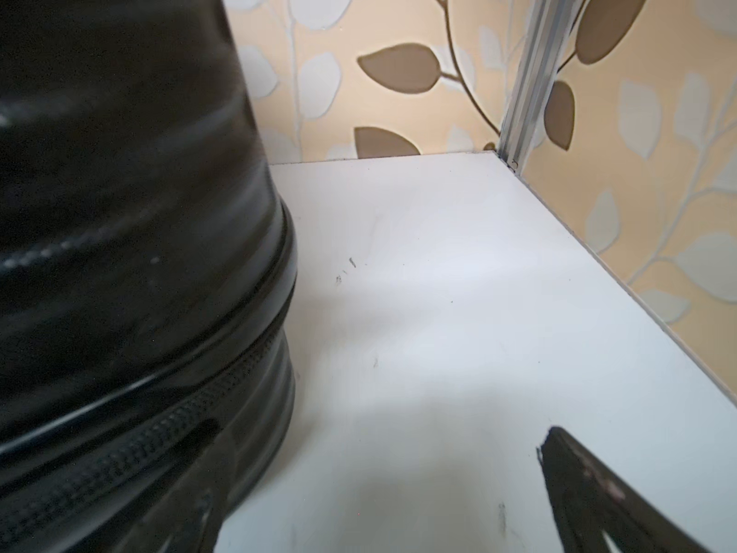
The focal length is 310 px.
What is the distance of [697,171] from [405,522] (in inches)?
13.66

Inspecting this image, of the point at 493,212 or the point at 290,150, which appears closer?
the point at 493,212

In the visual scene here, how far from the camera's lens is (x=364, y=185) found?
1.283 feet

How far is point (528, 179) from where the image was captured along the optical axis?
464 millimetres

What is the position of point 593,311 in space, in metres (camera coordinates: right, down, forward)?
(0.184, 0.027, 0.248)

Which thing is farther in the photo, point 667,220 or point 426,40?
point 426,40

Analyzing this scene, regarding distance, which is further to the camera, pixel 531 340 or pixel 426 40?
pixel 426 40

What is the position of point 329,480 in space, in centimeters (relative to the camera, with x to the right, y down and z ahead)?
(-2.1, 10.2, 16.7)

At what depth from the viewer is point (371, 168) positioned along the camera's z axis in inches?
16.75

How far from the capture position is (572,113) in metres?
0.38

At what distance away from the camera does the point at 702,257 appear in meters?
0.26

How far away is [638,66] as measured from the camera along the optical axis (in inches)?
11.69

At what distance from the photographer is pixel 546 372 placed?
0.21 meters

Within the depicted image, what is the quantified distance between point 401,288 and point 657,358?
0.629 feet

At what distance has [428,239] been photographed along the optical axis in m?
0.31

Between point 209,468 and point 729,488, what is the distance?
25.7 centimetres

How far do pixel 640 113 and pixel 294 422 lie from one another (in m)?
0.41

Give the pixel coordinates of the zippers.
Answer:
(163, 426)
